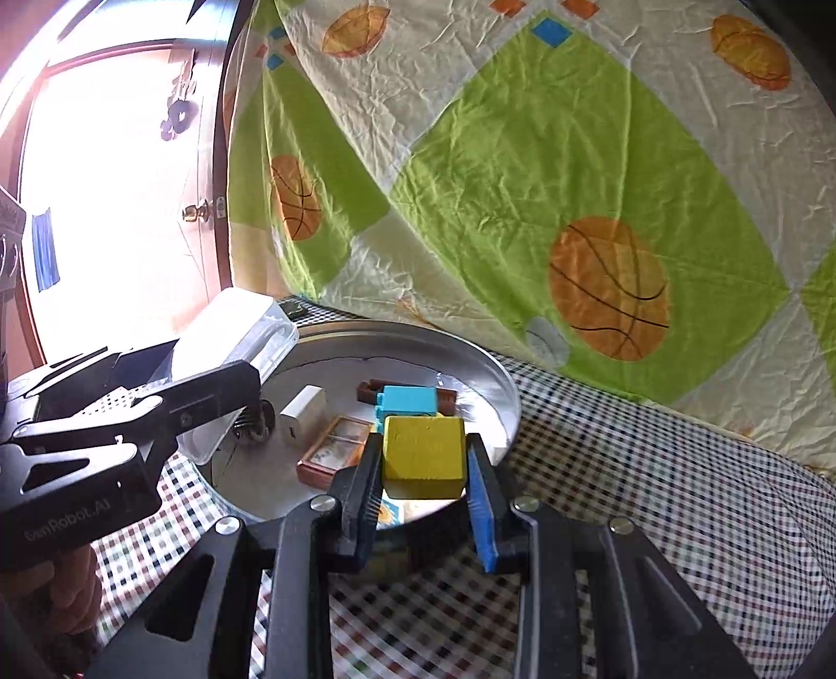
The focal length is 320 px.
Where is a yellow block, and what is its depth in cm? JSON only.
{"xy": [424, 455], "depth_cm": 10.7}
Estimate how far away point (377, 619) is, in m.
0.141
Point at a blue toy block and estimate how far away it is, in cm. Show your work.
Location: (408, 400)
Opposite edges: (375, 410), (437, 408)
Span in pixels = √((437 − 375)² + (410 − 408)²) = 62 px
Actual span ≈ 4.3 cm
Depth = focal length × actual span ÷ span in pixels = 320 × 4.3 ÷ 62 = 22.2 cm
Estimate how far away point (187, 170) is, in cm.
59.3
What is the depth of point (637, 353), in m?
0.317
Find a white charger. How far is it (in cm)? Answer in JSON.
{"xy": [303, 413], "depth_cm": 24.9}
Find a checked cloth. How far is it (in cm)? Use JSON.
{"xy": [653, 470], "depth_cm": 24.4}
